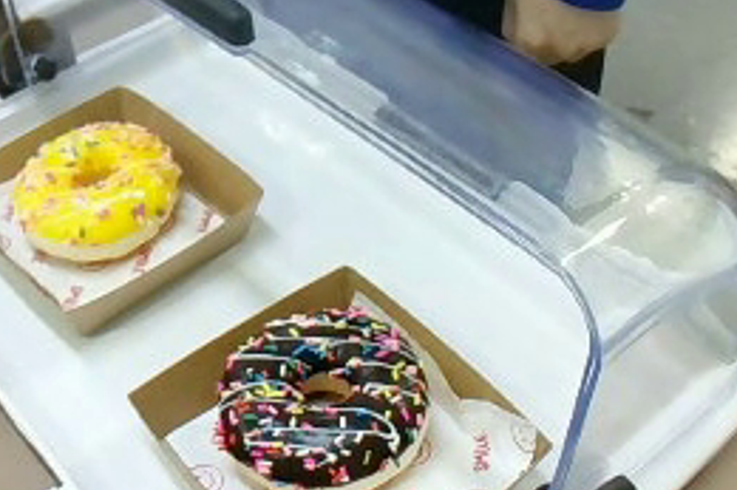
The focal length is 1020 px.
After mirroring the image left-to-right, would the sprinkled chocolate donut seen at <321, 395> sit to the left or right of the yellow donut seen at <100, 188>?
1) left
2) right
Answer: 1)
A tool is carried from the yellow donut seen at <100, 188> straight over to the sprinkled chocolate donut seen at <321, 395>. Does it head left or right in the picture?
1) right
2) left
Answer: 1)
